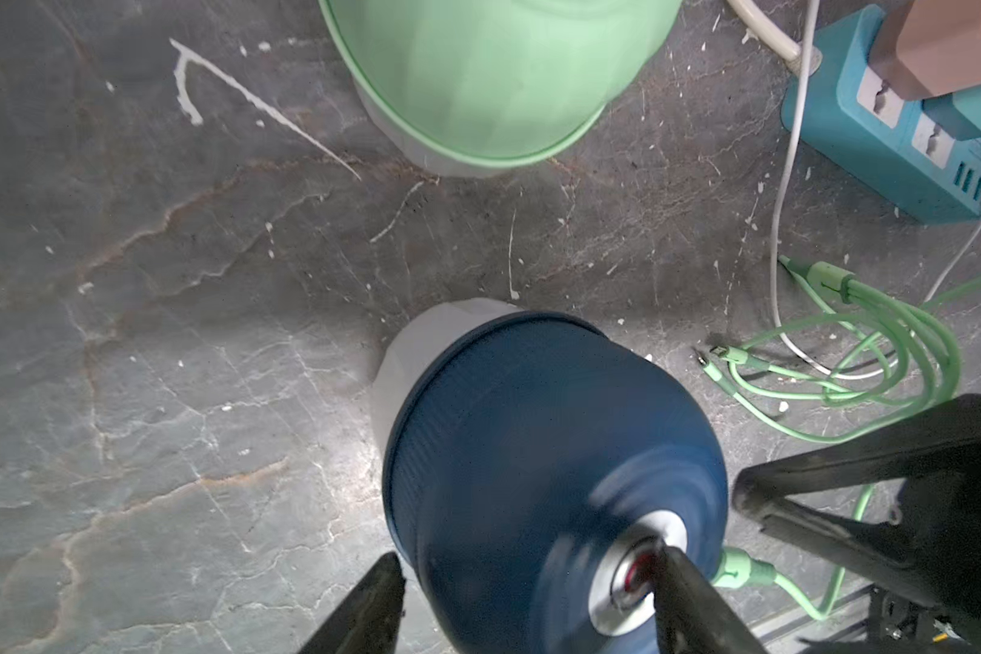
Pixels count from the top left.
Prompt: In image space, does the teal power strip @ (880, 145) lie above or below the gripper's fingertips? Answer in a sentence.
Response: In the 2D image, the teal power strip @ (880, 145) is above the gripper's fingertips.

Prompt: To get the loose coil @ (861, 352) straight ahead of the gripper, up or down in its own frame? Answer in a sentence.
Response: For pointing at the loose coil @ (861, 352), the required vertical shift in the tool frame is down.

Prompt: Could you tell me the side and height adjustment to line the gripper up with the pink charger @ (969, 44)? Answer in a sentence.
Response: Move the gripper 19.0 centimeters to the right and 11.8 centimeters up.

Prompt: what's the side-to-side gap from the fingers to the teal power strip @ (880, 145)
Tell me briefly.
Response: Something like 19.1 centimeters to the right.

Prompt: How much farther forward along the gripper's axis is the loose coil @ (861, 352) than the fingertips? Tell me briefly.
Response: About 18.6 centimeters.

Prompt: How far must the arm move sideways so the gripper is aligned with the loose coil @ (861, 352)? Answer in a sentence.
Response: My estimate is 22.9 centimeters to the right.

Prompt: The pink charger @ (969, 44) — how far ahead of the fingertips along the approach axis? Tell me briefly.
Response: Around 14.8 centimeters to go.

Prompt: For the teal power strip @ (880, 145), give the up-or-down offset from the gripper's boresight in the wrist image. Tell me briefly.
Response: Looks like 8.0 centimeters up.

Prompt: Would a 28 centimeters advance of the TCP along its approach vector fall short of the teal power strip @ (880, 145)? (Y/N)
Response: N

